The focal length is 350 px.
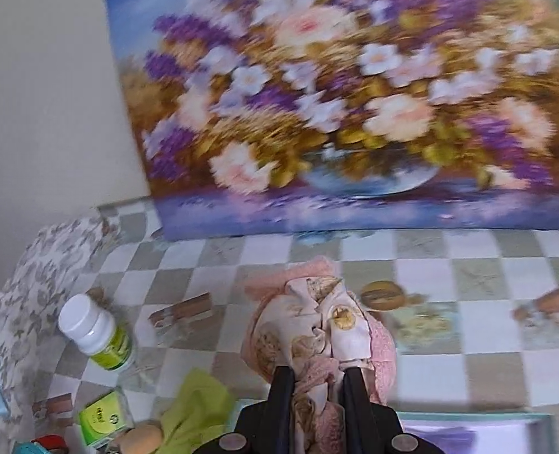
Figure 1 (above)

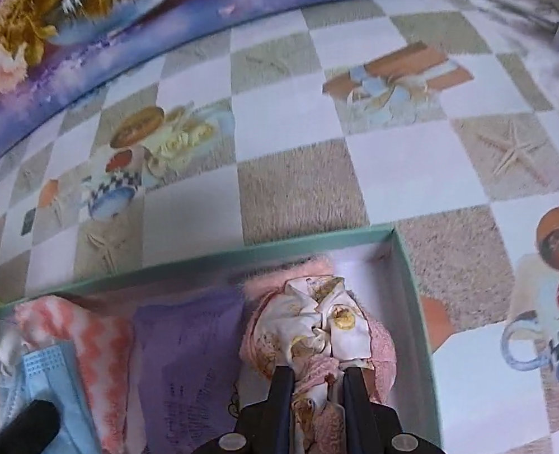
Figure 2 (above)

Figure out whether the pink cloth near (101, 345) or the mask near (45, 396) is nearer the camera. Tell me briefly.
Closer: the mask
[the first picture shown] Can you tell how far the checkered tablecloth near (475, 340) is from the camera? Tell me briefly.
About 11.5 in.
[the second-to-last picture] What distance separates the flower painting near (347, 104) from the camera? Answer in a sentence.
The flower painting near (347, 104) sits about 14.6 in away.
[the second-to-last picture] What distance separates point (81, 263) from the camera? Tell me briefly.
22.1 in, roughly.
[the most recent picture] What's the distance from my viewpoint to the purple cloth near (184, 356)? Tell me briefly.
Estimated at 5.8 in.
